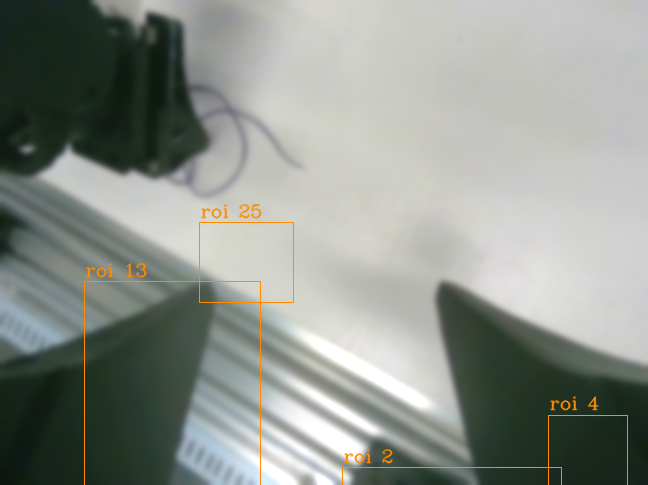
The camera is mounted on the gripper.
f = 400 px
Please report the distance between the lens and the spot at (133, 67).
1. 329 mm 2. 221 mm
2. 221 mm
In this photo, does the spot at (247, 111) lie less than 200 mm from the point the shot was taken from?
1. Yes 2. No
2. No
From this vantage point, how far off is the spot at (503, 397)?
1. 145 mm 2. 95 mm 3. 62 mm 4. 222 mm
2. 95 mm
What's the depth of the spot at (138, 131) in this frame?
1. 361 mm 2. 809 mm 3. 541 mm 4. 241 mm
4. 241 mm
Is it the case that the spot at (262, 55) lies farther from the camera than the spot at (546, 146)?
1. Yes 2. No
1. Yes
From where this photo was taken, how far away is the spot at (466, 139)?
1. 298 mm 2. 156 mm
1. 298 mm
